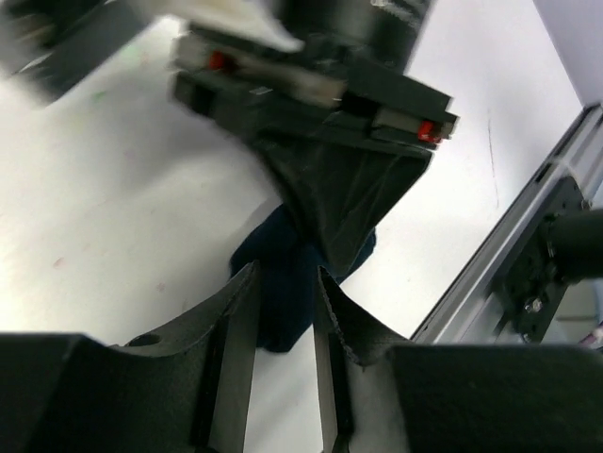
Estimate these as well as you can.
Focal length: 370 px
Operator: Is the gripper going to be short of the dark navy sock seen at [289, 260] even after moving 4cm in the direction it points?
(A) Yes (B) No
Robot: (B) No
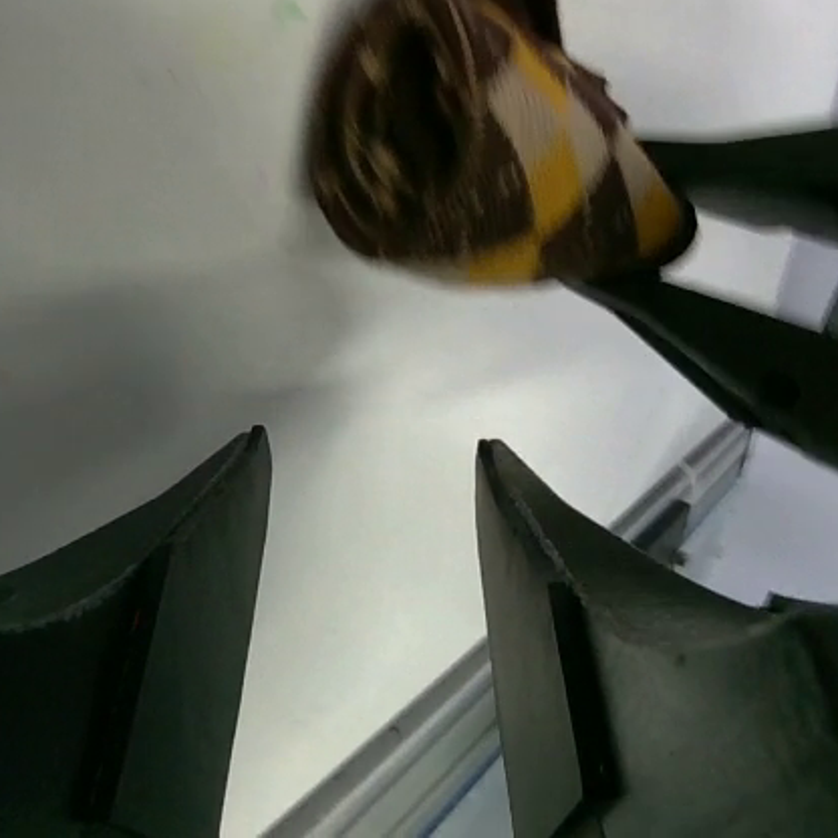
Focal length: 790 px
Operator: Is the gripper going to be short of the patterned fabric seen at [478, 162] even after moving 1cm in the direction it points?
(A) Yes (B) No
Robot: (A) Yes
